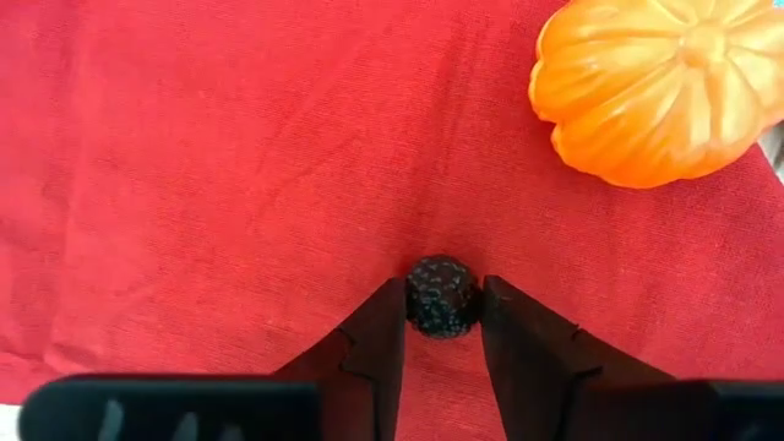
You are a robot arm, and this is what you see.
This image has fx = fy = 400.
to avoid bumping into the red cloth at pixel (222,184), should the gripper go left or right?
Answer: right
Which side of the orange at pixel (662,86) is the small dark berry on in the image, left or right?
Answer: left
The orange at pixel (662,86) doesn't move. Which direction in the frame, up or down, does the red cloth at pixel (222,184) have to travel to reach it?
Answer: up
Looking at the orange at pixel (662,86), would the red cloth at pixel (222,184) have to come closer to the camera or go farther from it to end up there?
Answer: closer
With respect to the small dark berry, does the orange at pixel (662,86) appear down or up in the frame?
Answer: up
